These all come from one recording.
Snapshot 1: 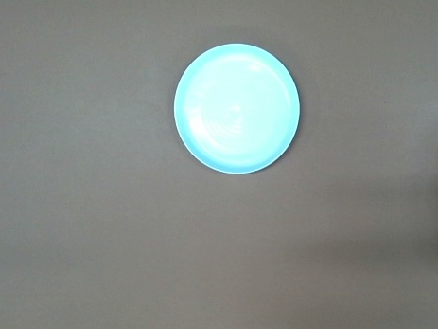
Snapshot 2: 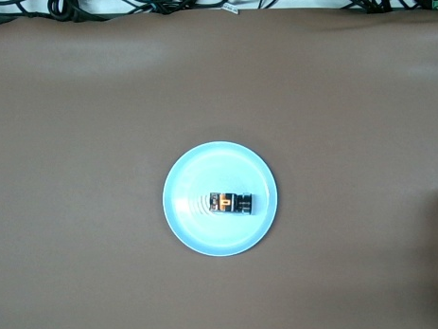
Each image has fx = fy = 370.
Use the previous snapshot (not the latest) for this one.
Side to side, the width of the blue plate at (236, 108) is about 188 mm.
